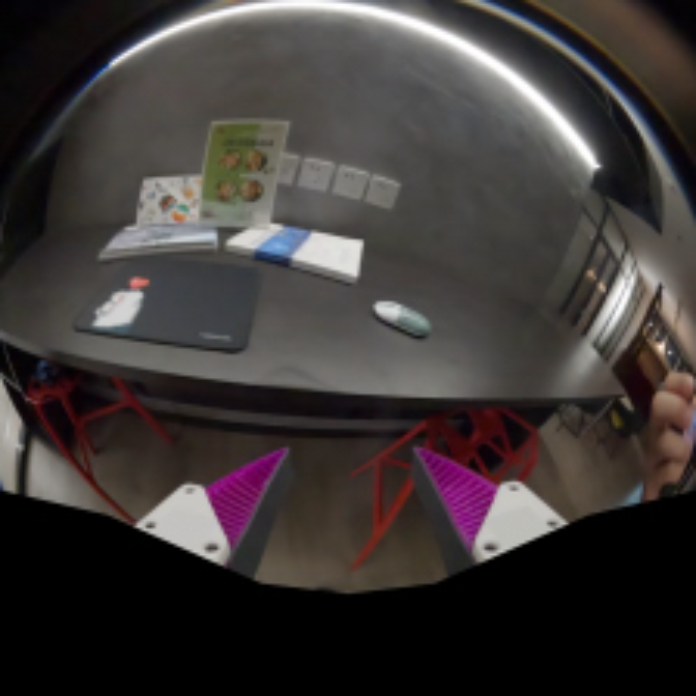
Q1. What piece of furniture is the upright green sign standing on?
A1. Table

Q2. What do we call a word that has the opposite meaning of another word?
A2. An antonym

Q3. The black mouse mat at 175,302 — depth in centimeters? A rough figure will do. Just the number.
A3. 34

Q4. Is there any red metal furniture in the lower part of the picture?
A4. Yes, there is.

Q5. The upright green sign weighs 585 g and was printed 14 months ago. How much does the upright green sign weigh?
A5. 585 g

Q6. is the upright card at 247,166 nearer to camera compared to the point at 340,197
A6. yes

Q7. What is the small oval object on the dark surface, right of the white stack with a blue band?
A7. It is a computer mouse.

